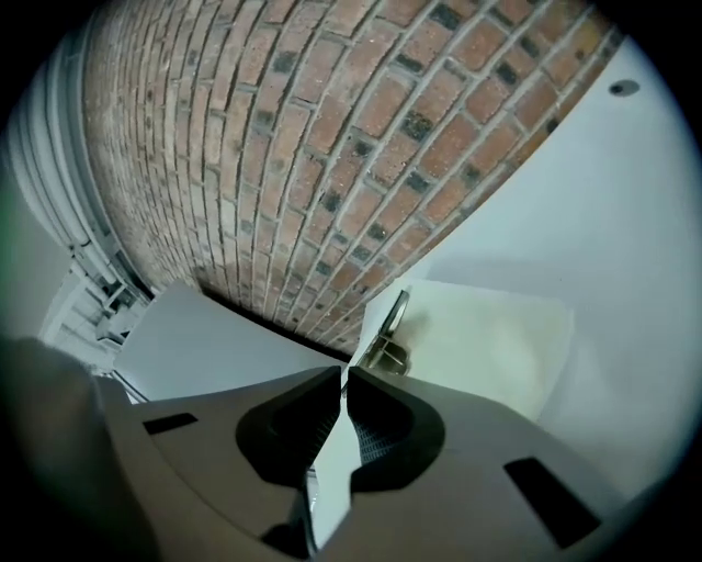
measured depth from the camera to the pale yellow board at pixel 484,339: 10.0 centimetres
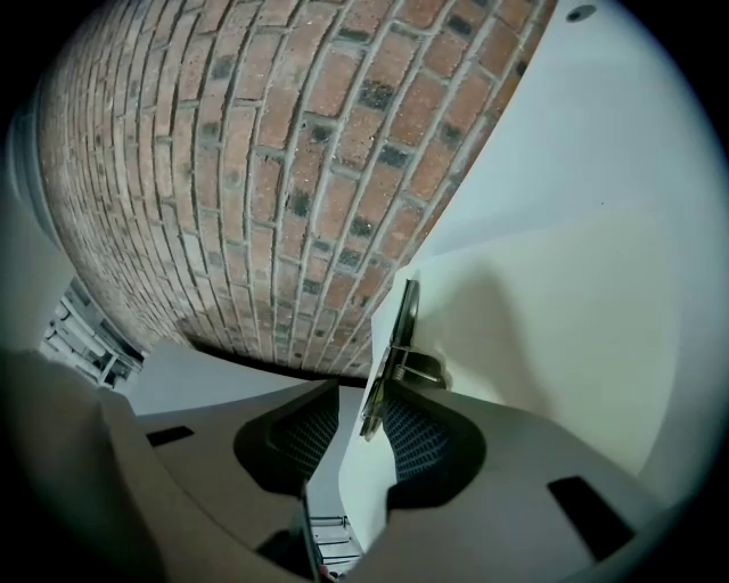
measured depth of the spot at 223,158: 18.8 centimetres
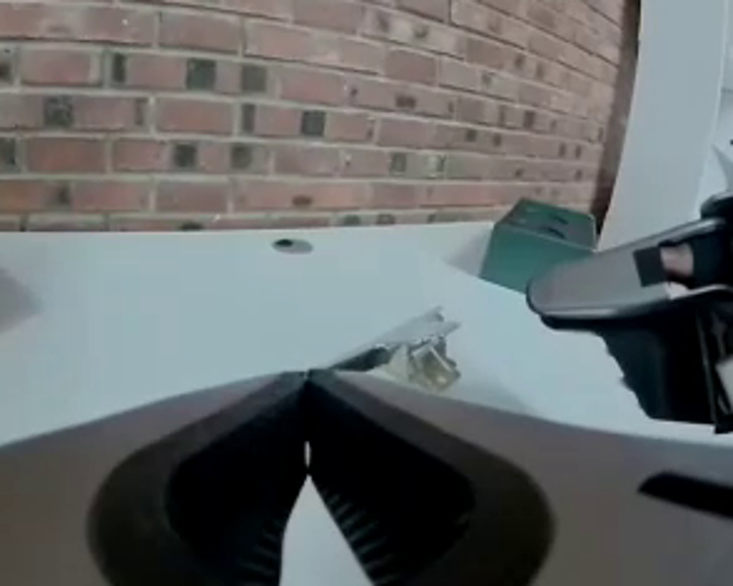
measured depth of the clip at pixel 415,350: 32.5 centimetres
